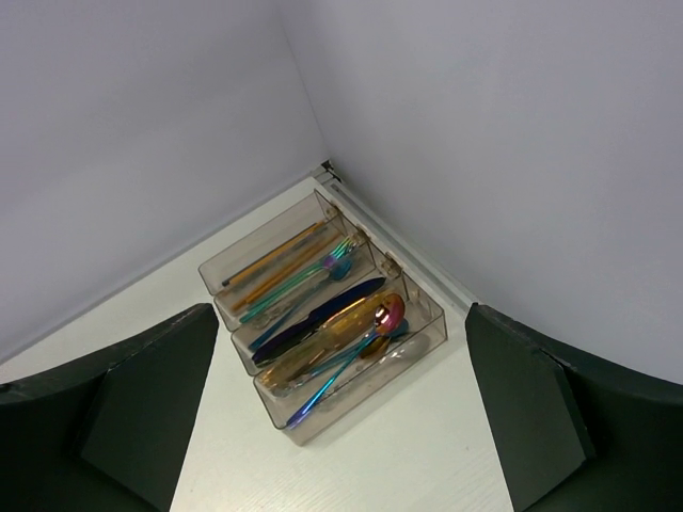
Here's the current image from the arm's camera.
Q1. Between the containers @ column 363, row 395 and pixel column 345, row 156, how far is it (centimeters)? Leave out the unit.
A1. 43.5

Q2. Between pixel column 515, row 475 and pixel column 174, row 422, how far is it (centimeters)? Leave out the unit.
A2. 9.2

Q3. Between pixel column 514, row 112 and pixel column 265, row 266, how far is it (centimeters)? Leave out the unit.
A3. 45.7

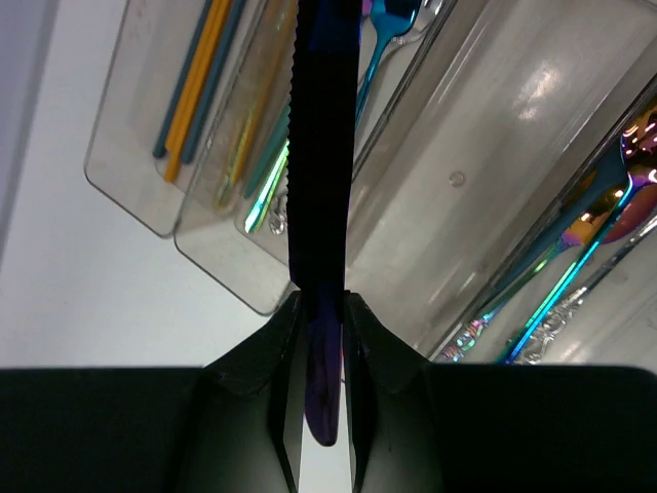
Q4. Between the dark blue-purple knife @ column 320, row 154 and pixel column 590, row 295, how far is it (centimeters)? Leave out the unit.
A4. 18.0

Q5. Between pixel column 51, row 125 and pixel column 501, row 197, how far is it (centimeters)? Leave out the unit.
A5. 36.2

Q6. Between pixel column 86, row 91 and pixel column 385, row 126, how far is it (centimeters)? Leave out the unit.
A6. 24.7

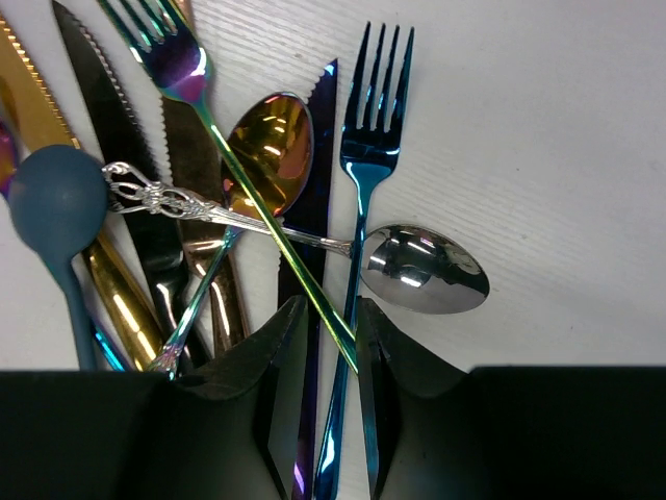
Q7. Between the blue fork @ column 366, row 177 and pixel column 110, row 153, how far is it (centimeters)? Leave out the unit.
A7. 10.3

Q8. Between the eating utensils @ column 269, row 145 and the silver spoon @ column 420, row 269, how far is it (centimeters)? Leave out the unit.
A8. 7.6

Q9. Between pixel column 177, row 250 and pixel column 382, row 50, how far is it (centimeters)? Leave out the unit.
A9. 11.5

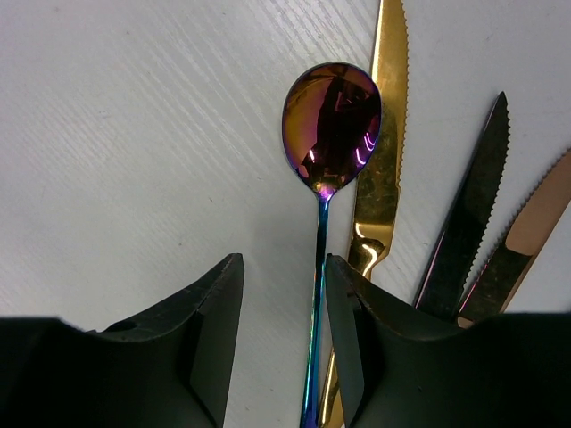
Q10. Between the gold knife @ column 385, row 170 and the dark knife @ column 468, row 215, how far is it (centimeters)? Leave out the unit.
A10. 4.3

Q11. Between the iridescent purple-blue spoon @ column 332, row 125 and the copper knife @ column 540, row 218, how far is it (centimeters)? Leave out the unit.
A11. 10.3

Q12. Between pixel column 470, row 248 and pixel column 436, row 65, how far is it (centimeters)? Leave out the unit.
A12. 8.1

